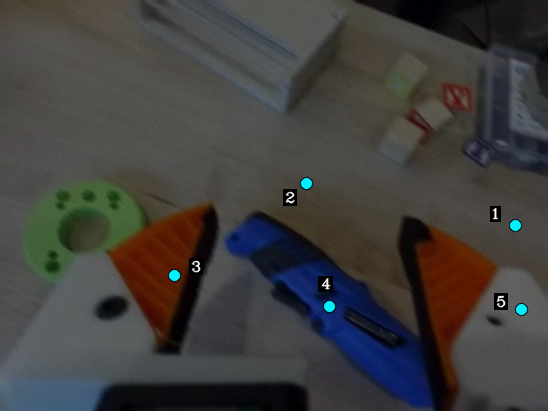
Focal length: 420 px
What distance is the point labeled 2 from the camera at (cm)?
around 39.4cm
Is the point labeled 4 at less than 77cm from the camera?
yes
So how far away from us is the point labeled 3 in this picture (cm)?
around 17.0cm
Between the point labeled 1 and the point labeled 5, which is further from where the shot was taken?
the point labeled 1
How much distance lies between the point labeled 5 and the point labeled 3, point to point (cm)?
around 13.3cm
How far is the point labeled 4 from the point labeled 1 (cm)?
around 22.3cm
